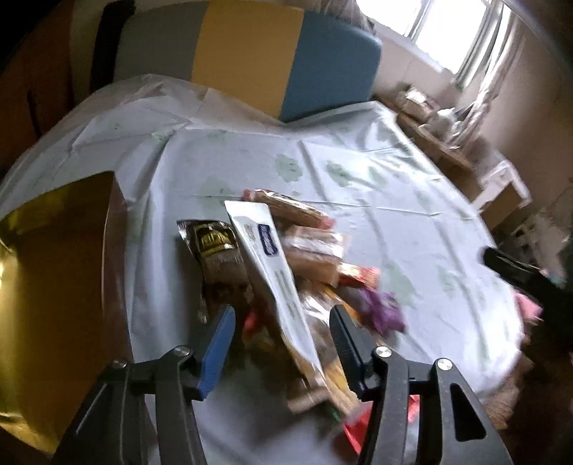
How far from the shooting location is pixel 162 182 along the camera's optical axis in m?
0.24

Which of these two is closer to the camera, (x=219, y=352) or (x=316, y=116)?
(x=219, y=352)

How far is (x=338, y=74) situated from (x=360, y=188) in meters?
0.67

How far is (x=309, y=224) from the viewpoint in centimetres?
25.6

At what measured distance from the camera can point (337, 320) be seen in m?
0.10

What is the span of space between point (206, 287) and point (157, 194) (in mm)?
142

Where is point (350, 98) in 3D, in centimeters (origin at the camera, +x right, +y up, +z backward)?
(28.7, 63.8, -73.5)

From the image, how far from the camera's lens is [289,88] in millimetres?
687

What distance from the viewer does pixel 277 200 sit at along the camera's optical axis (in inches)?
9.81

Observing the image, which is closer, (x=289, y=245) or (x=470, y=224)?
(x=289, y=245)

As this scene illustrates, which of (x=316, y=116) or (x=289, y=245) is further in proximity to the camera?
(x=316, y=116)

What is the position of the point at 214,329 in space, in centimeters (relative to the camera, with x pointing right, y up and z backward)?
(-2.9, -3.4, -8.7)

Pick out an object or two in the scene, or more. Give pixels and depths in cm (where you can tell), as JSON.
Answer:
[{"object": "white sachet", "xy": [271, 272], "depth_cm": 16.4}, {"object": "gold-lined box", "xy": [47, 304]}]

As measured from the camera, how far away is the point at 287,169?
0.33 meters

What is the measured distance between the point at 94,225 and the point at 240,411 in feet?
0.80

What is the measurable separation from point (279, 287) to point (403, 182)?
0.41 m

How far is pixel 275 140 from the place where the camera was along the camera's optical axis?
36.3 centimetres

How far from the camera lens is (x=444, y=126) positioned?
0.73m
